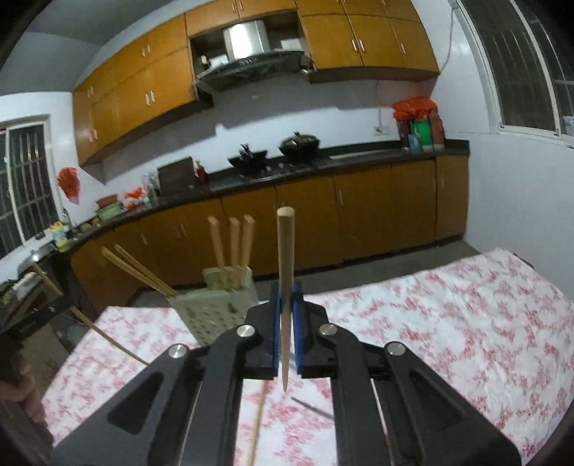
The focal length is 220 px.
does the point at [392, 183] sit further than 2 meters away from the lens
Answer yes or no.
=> no
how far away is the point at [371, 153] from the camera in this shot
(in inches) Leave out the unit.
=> 62
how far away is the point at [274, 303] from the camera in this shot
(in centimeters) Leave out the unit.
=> 9
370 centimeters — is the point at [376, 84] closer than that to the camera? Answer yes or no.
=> yes
